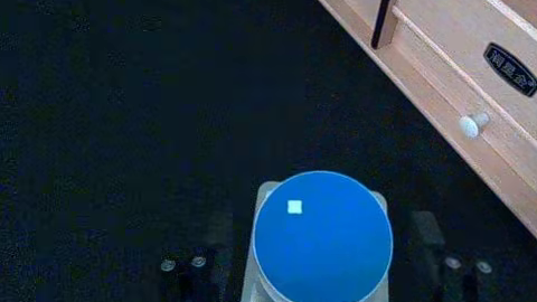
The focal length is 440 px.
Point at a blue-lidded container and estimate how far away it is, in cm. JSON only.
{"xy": [321, 239], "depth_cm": 16.7}
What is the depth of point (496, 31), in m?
0.203
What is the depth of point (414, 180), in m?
0.243
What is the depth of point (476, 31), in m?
0.214
